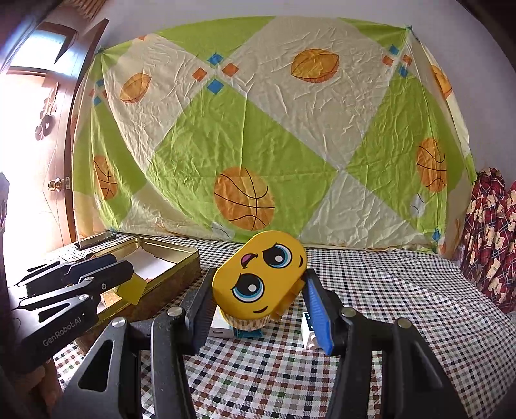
Quick check: width of the yellow face block? -> 4 cm
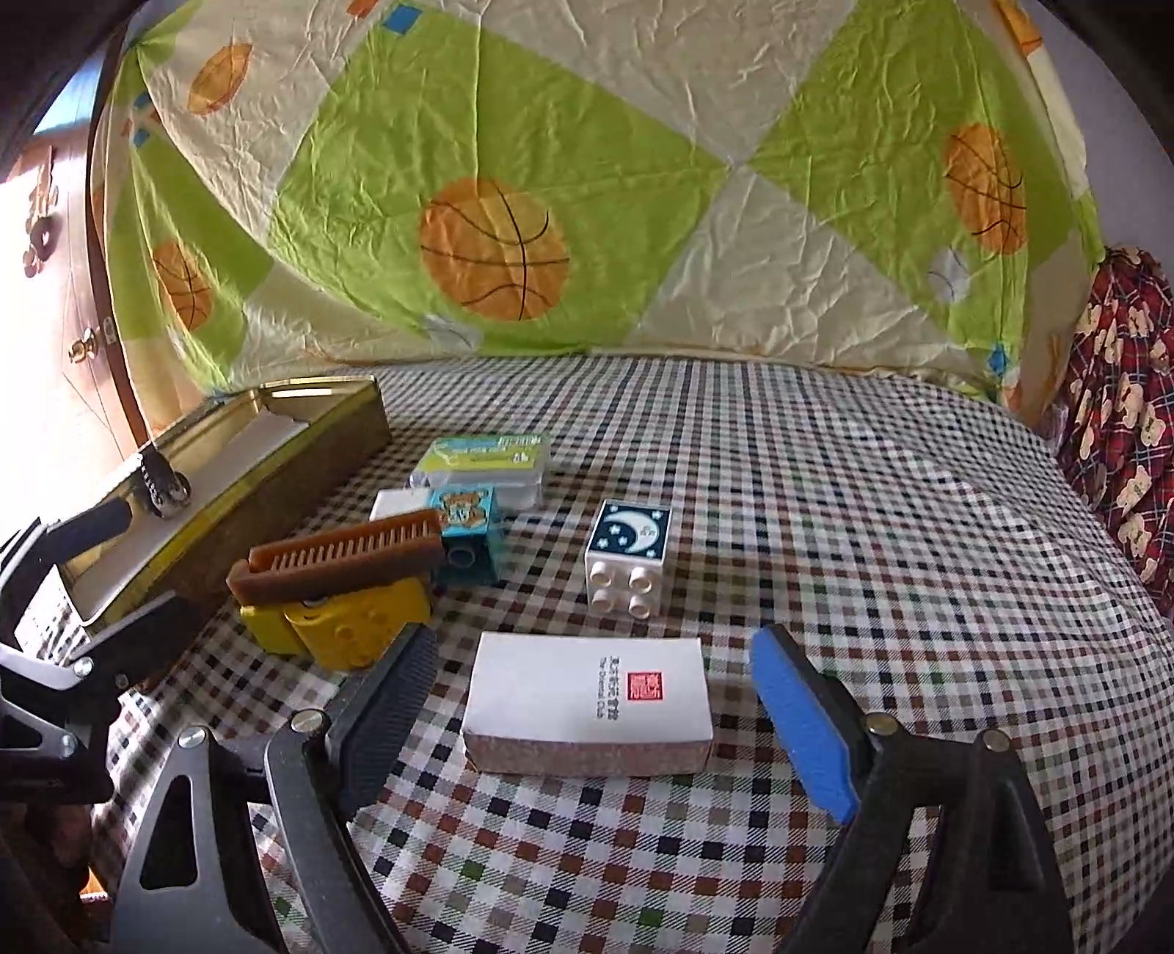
Quick check: width of the white toy block @ (629,534)? -> 3 cm
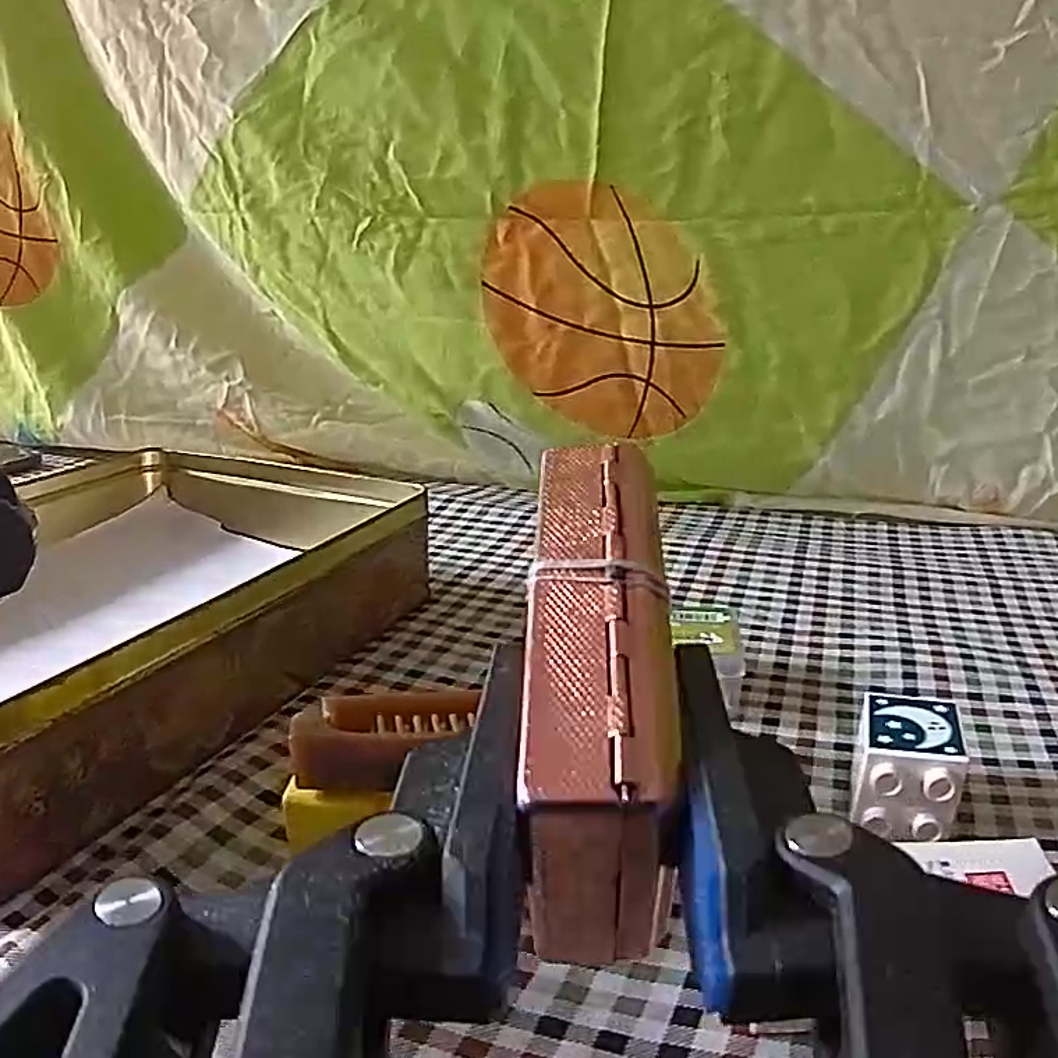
Quick check: width of the copper-brown hinged case @ (601,738)? -> 2 cm
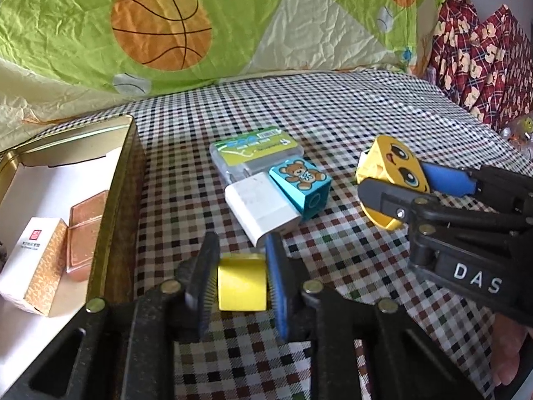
Quick check: width of the blue bear-printed small box? -> 5 cm
